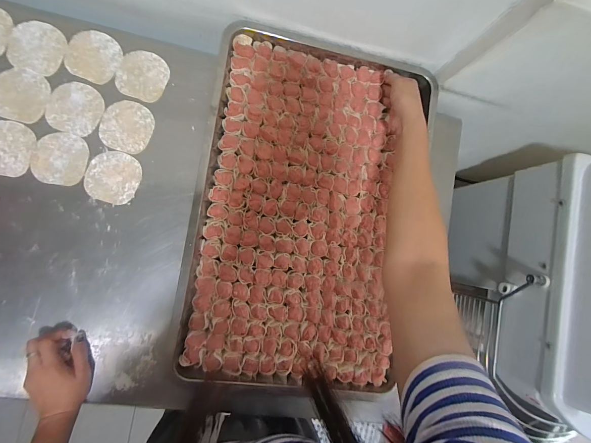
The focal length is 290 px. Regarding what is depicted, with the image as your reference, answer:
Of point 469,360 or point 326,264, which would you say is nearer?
point 469,360

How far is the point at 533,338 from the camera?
0.57m

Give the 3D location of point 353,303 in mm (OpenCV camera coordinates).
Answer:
(100, 143, 506)

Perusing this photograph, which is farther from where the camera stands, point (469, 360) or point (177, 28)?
point (177, 28)

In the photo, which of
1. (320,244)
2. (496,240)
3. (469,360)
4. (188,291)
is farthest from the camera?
(496,240)

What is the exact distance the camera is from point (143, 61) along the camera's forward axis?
493mm

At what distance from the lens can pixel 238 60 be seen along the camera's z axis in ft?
1.62

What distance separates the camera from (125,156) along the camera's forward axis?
47.9cm

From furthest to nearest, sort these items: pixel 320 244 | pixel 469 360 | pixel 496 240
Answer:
pixel 496 240 > pixel 320 244 > pixel 469 360

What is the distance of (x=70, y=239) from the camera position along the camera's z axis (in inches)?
18.07

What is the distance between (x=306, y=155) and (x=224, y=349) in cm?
34.9

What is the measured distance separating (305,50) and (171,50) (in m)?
0.23

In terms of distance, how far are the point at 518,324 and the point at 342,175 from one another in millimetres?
485

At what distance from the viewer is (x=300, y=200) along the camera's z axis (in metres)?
0.50

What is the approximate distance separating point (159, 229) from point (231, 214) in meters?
0.13

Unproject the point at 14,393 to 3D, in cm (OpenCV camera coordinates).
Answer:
(-44.7, 27.4, 45.0)

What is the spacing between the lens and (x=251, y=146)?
0.49 meters

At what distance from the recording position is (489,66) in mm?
459

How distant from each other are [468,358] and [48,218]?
23.18 inches

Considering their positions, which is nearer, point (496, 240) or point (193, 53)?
point (193, 53)

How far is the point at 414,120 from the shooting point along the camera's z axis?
0.42 meters

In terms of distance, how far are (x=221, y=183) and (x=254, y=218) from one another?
78mm

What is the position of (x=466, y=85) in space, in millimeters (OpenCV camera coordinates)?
(294, -235, 512)
